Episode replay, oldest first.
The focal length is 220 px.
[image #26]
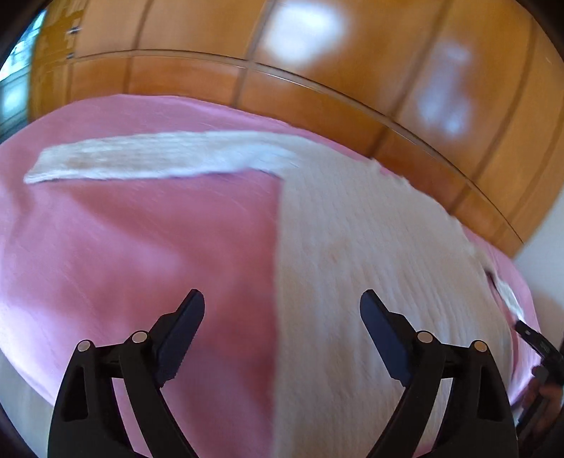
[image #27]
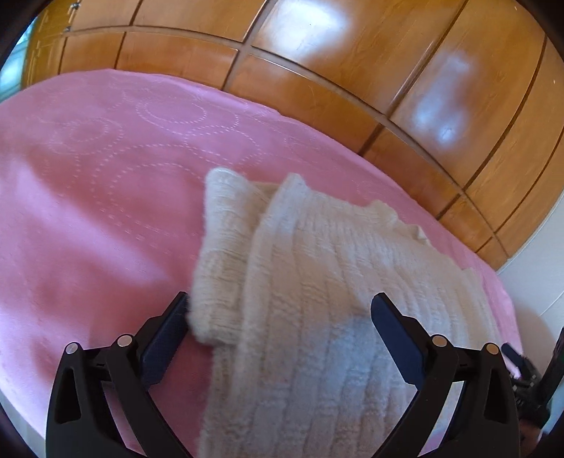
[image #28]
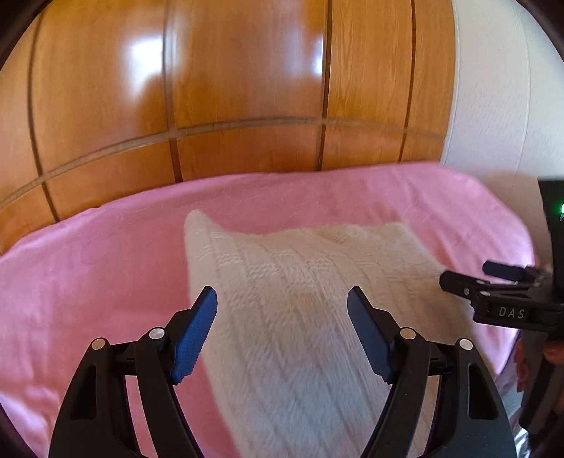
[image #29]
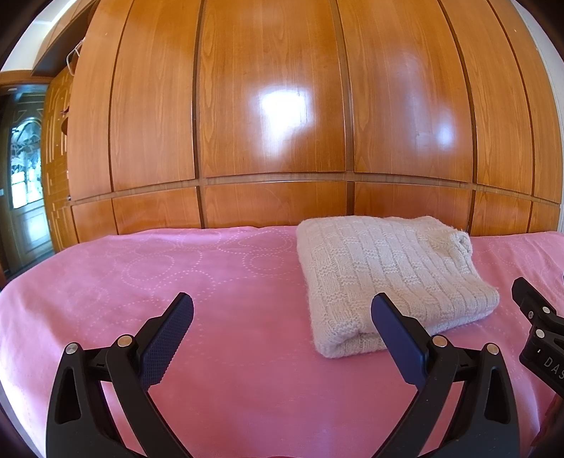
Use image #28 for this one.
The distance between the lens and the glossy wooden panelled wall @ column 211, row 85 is 39.4 cm.
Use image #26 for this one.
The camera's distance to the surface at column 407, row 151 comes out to 54.9 cm.
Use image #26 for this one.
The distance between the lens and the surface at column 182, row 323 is 7.8 cm.
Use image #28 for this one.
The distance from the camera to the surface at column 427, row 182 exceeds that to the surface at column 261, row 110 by 11.5 cm.
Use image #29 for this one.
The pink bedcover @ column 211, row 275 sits 32.4 cm from the camera.
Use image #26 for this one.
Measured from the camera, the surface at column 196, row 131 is 36.2 cm away.
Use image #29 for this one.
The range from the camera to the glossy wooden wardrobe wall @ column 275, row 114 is 44.6 cm.
